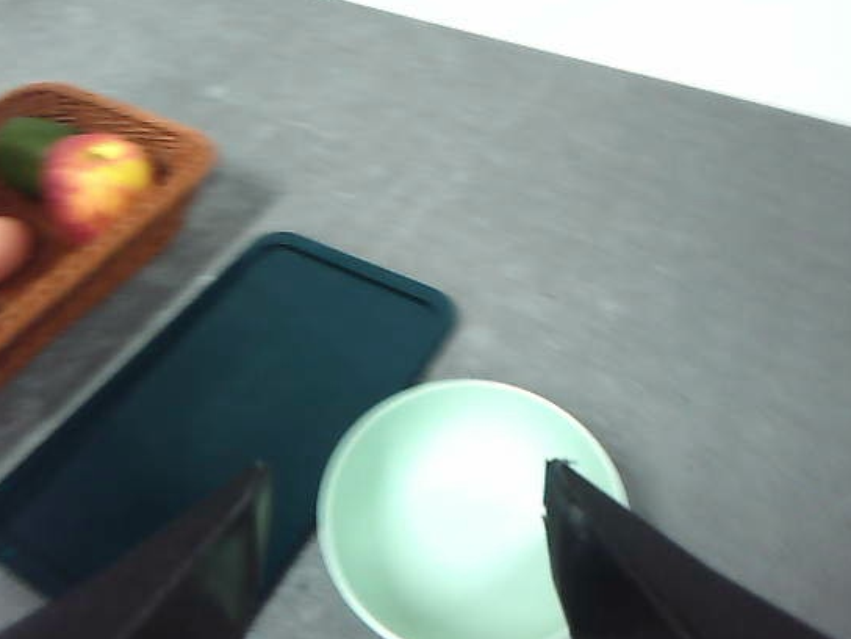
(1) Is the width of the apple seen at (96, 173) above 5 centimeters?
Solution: yes
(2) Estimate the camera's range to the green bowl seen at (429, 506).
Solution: 38.3 centimeters
